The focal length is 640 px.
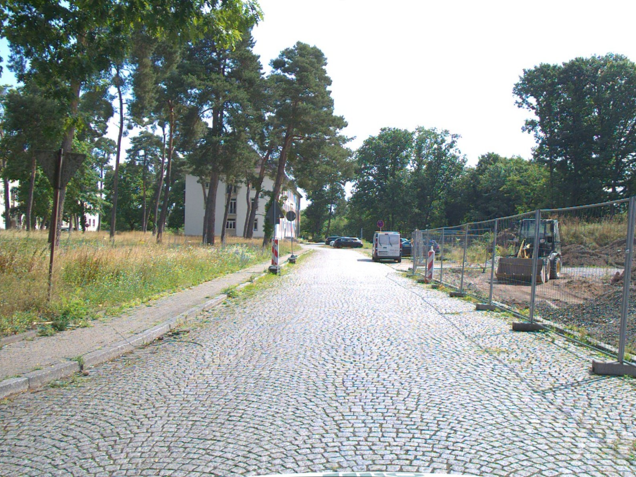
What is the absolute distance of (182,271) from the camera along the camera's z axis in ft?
61.0

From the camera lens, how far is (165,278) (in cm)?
1696

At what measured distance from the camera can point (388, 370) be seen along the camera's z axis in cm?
729

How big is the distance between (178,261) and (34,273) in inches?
273

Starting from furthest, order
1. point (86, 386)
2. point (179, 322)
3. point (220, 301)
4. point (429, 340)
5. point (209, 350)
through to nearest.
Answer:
point (220, 301)
point (179, 322)
point (429, 340)
point (209, 350)
point (86, 386)

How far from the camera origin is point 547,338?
9873mm

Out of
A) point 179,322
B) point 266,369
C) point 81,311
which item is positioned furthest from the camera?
point 179,322

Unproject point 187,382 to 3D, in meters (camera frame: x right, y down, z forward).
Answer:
(-1.36, 1.44, 6.77)

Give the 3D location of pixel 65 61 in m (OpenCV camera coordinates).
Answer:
(-3.99, -2.67, 10.27)

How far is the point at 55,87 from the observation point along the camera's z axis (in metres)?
9.27

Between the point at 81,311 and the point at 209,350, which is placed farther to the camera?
the point at 81,311

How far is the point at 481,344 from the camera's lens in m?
9.15

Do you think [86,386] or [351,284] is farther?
[351,284]

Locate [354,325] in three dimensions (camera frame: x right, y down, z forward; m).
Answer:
(0.63, 1.42, 10.97)

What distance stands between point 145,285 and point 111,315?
12.1 ft

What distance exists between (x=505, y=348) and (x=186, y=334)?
4931 millimetres

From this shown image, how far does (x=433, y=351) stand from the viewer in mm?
8622

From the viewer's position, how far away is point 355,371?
286 inches

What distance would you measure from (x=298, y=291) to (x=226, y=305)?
3743 mm

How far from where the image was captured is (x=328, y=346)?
8.88 m

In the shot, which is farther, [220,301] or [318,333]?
[220,301]

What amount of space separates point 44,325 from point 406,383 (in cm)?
555

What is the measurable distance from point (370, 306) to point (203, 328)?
4.48m
